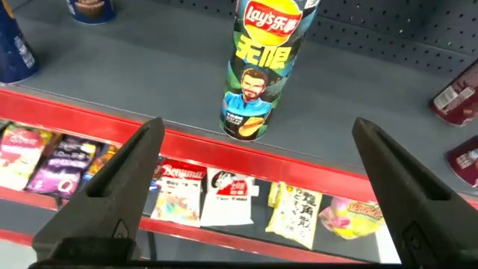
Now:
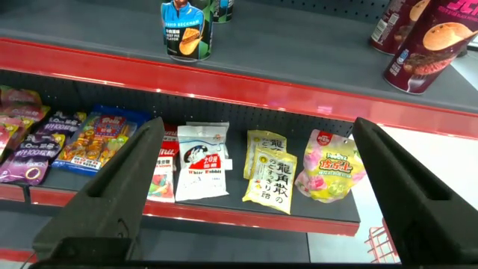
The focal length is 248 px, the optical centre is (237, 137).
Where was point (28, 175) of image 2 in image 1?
[62, 188]
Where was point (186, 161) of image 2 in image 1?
[213, 185]
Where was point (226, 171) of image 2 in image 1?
[252, 198]
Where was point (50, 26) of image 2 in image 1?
[102, 83]
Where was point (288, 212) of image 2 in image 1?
[310, 247]
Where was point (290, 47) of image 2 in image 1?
[347, 114]
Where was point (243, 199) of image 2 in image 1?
[267, 230]
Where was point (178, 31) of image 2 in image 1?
[241, 118]
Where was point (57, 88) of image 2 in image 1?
hidden
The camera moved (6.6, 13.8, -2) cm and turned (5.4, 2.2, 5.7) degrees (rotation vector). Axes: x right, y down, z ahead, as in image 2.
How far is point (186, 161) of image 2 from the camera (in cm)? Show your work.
In image 1: (213, 185)
Lens distortion: small
Without the rotation = (213, 185) rotated by (-5.4, -2.2, -5.7) degrees = (209, 213)
Parallax in y = 213 − 161 = 52 px
Pixels from centre = 213 − 137 = 76 px
Depth = (focal length × move down − pixels from centre × move ahead) / parallax = (248 × 13.8 − 76 × (-2)) / 52 = (3422.4 − (-152)) / 52 = 3574.4 / 52 = 68.7 cm
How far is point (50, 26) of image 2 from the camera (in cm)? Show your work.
In image 1: (102, 83)
Lens distortion: small
Without the rotation = (102, 83) rotated by (-5.4, -2.2, -5.7) degrees = (88, 120)
Parallax in y = 120 − 26 = 94 px
Pixels from centre = 120 − 137 = -17 px
Depth = (focal length × move down − pixels from centre × move ahead) / parallax = (248 × 13.8 − (-17) × (-2)) / 94 = (3422.4 − 34) / 94 = 3388.4 / 94 = 36.0 cm
